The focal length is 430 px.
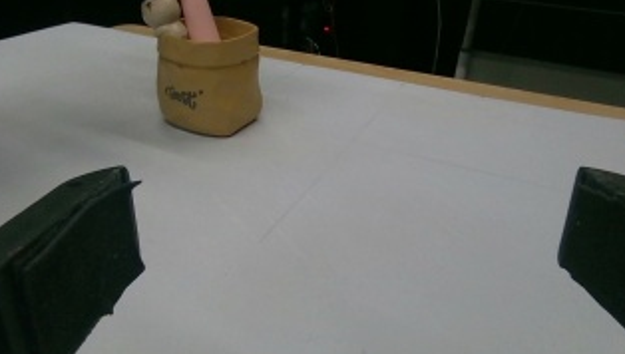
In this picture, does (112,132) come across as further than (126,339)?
Yes

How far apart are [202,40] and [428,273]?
9.17 inches

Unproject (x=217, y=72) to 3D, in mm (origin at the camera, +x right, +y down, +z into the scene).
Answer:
(-69, -76, 313)

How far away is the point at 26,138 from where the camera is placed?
33.3 centimetres

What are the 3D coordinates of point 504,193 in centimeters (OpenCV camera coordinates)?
(12.5, 1.1, 28.1)

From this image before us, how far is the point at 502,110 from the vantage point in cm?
39.5

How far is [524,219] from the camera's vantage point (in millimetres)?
258

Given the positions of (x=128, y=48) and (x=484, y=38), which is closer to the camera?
(x=128, y=48)

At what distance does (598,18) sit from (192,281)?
165.2cm

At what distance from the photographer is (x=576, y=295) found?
208mm

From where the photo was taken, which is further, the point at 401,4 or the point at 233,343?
the point at 401,4

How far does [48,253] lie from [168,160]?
0.846 ft

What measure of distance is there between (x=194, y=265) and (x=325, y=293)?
0.07 meters

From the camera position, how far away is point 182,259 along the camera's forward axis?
0.741 feet

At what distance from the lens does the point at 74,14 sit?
1300 millimetres

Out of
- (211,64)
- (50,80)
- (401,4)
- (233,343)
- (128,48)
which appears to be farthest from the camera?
(401,4)

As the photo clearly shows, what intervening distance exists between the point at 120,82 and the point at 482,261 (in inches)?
15.01

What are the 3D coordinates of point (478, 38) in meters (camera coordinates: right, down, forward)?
(0.623, -0.519, 1.610)

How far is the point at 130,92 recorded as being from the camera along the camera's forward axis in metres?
0.41

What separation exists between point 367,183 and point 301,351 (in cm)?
13.4

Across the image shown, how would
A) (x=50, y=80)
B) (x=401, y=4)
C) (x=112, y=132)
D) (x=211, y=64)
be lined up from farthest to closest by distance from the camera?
(x=401, y=4), (x=50, y=80), (x=112, y=132), (x=211, y=64)

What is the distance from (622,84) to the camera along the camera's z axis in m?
1.44

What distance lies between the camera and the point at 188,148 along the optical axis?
0.33 m
